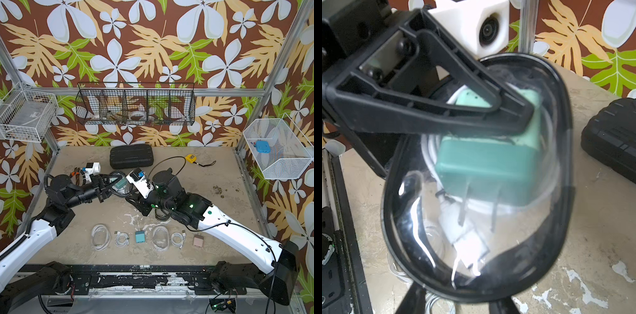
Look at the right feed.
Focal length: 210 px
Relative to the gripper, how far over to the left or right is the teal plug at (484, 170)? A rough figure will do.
1cm right
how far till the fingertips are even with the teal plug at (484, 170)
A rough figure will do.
1cm
